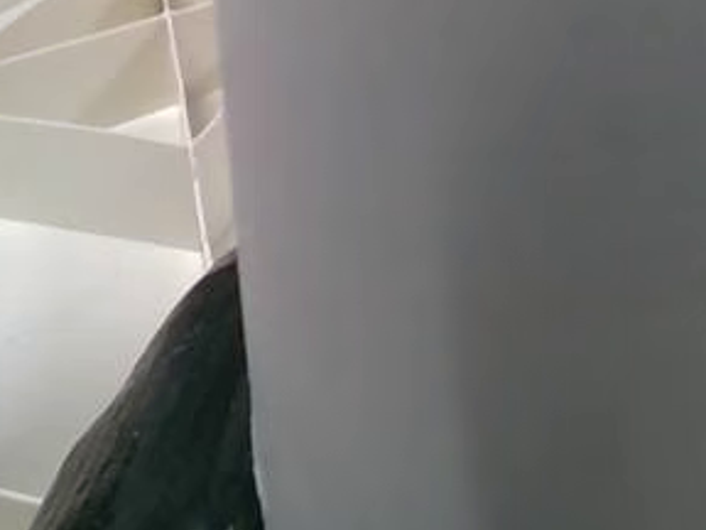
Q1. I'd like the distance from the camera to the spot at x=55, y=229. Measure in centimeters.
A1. Approx. 28.7 cm.

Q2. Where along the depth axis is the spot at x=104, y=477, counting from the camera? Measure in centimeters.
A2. Approx. 6.4 cm.

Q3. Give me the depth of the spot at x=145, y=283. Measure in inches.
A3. Approx. 10.4 in.

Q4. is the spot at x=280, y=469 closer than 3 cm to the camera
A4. Nope.

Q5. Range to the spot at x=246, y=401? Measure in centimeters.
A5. Approx. 6.7 cm.

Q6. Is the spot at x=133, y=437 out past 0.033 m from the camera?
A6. Yep.

